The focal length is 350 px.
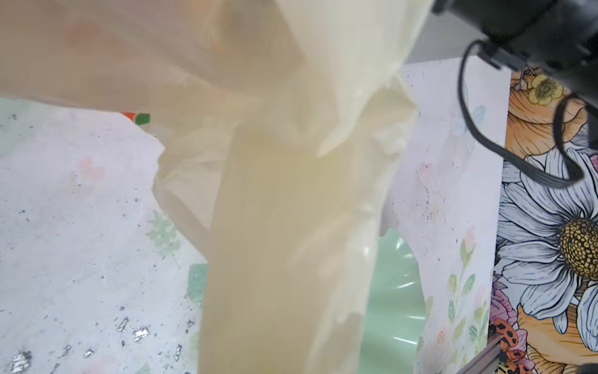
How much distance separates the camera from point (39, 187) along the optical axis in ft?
0.687

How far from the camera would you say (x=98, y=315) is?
0.799ft

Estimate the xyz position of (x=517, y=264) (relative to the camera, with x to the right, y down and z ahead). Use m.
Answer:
(0.456, 0.149, 0.742)

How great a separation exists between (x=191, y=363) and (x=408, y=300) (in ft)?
0.773

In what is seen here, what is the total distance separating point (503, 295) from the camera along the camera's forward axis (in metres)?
0.770

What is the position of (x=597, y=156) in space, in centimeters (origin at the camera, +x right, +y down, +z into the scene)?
(53.8, -5.4, 62.3)

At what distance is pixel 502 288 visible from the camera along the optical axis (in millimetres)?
769

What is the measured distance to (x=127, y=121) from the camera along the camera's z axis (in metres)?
0.234

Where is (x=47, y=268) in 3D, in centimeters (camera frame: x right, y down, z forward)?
(-15.6, 4.6, 21.9)

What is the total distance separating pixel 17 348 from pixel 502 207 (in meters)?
0.813

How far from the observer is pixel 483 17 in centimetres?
12.4

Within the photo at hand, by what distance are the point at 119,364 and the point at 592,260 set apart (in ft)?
2.517

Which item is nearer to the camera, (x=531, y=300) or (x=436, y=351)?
(x=436, y=351)

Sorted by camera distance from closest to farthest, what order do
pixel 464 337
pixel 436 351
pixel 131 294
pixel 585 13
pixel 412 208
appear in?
1. pixel 585 13
2. pixel 131 294
3. pixel 412 208
4. pixel 436 351
5. pixel 464 337

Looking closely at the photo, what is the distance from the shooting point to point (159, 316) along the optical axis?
27.1 cm

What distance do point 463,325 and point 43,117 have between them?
67.9 cm

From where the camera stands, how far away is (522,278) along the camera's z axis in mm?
736

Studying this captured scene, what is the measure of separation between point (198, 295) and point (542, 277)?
712 millimetres

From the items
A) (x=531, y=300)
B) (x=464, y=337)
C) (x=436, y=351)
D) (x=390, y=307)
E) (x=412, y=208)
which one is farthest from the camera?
(x=531, y=300)

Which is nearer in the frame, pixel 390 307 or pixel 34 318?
pixel 34 318

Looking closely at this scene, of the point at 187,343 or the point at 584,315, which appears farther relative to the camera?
the point at 584,315

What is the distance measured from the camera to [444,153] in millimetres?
521

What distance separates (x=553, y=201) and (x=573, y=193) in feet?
0.118
